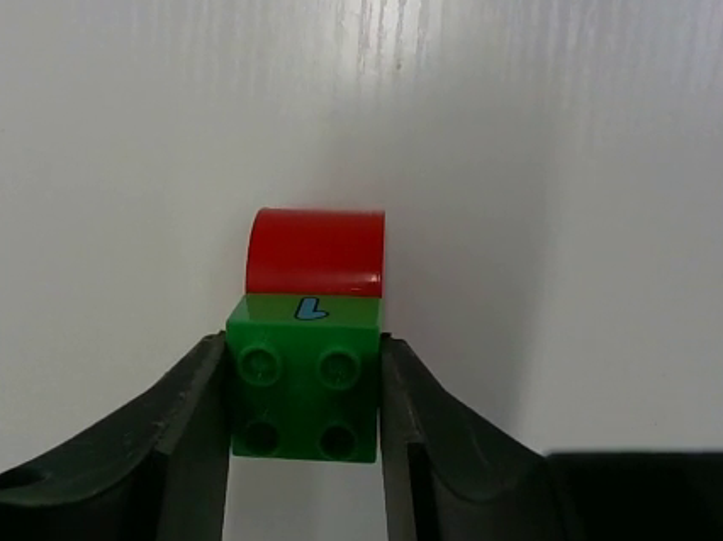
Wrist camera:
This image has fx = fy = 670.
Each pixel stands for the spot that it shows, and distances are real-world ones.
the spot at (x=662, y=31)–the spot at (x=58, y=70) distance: 6.4 inches
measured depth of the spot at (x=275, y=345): 5.2 inches
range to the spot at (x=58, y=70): 7.2 inches
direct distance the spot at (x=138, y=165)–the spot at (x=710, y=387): 6.9 inches
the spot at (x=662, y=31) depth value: 6.7 inches
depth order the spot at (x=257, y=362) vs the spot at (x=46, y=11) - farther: the spot at (x=46, y=11)
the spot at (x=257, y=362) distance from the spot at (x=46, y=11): 4.7 inches
